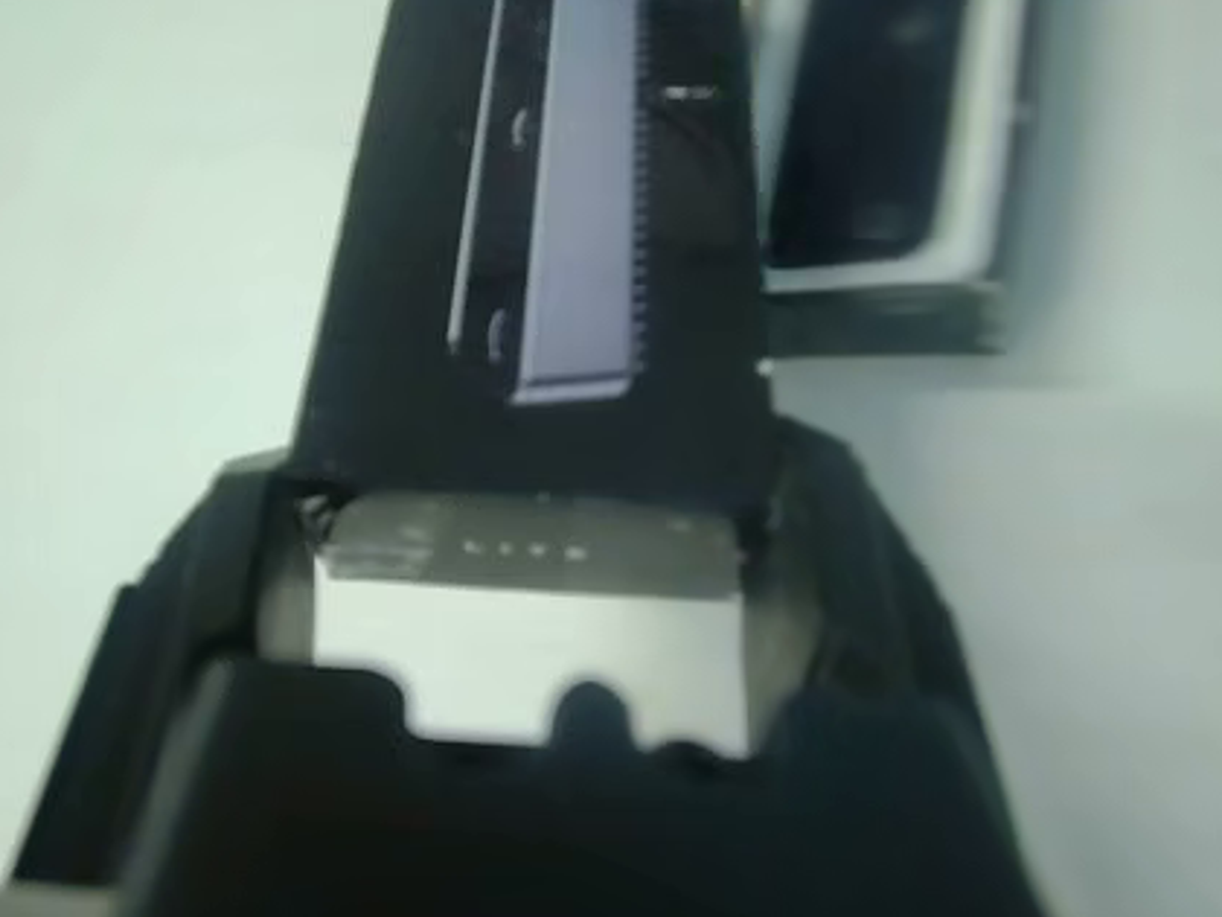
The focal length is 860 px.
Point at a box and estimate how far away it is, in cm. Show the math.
Pixel: (545, 327)
Endpoints: (339, 239), (758, 252)
Size in pixels = √((758 − 339)² + (252 − 239)²) = 419 px
Actual size ≈ 5.1 cm
Depth = focal length × actual size / size in pixels = 860 × 5.1 / 419 = 10.5 cm
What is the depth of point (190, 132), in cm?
28.3
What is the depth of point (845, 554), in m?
0.08
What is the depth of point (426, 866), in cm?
4.7
